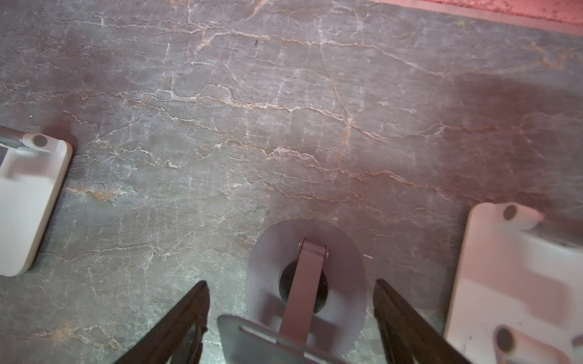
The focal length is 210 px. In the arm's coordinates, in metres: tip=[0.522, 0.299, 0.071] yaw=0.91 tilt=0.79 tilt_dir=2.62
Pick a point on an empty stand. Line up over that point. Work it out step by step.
Empty stand: at (340, 252)
Spot straight below the gripper: (295, 285)
Gap right in the picture ~ 0.030 m
Gap up in the picture ~ 0.018 m
Picture right, in the arm's axes = (cos(yaw), sin(yaw)) = (cos(0.91), sin(0.91)) = (0.614, 0.790)
Picture up, in the arm's axes = (-sin(yaw), cos(yaw)) = (-0.790, 0.614)
Move = gap right * picture right + gap up * picture up = 0.030 * (0.614, 0.790) + 0.018 * (-0.790, 0.614) = (0.004, 0.035) m
New position = tip + move = (0.522, 0.299) + (0.004, 0.035) = (0.526, 0.334) m
Length of the move = sqrt(0.004**2 + 0.035**2) = 0.035 m
Already lined up (within 0.02 m)? 0.035 >= 0.02, so no
